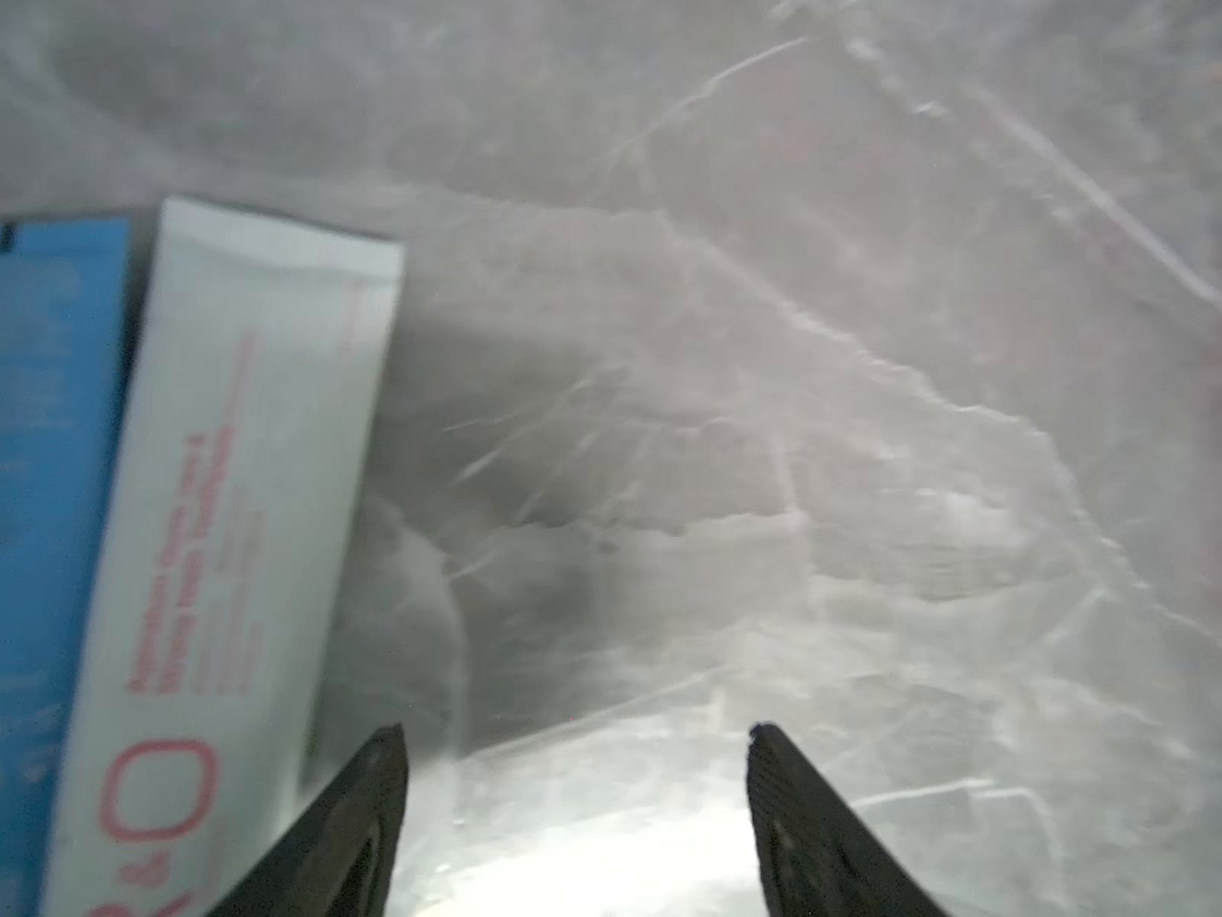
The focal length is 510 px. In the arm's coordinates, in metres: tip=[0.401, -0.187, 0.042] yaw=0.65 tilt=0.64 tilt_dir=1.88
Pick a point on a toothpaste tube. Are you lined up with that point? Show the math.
Toothpaste tube: at (220, 508)
Where the gripper would land if lowered straight down: (561, 698)
Gap right in the image ~ -0.075 m
Gap up in the image ~ 0.043 m
Image right, in the arm's axes = (cos(yaw), sin(yaw)) = (cos(0.65), sin(0.65)) = (0.796, 0.605)
Image up, in the arm's axes = (-sin(yaw), cos(yaw)) = (-0.605, 0.796)
Move = gap right * image right + gap up * image up = -0.075 * (0.796, 0.605) + 0.043 * (-0.605, 0.796) = (-0.086, -0.011) m
Target = tip + move = (0.401, -0.187) + (-0.086, -0.011) = (0.315, -0.198) m
Distance to move = sqrt((-0.086)**2 + (-0.011)**2) = 0.087 m
Lined up (within 0.02 m)? 0.087 >= 0.02, so no
